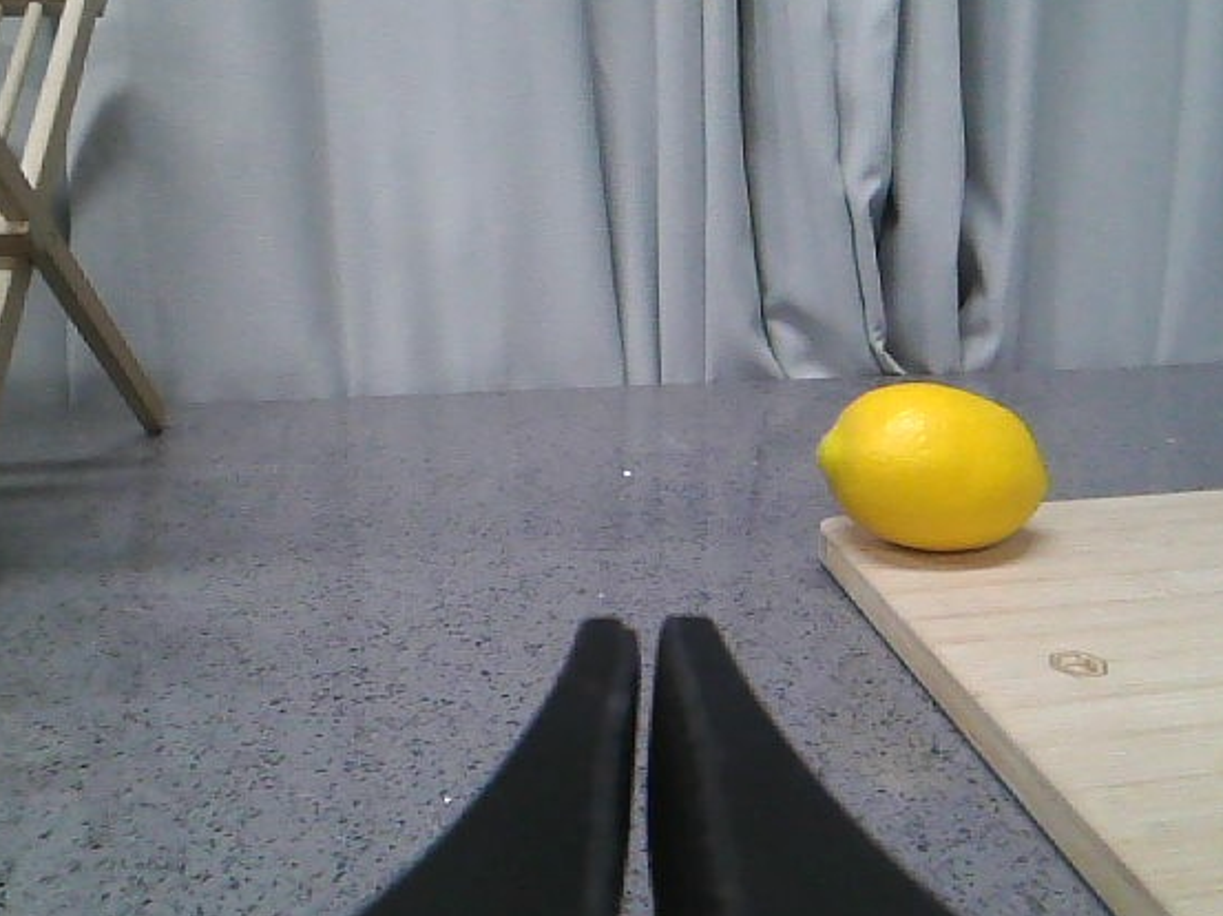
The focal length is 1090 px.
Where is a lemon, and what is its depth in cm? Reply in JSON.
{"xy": [929, 463], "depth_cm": 39.7}
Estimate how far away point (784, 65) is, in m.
0.737
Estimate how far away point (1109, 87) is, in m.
0.801
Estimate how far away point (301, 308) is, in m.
0.758
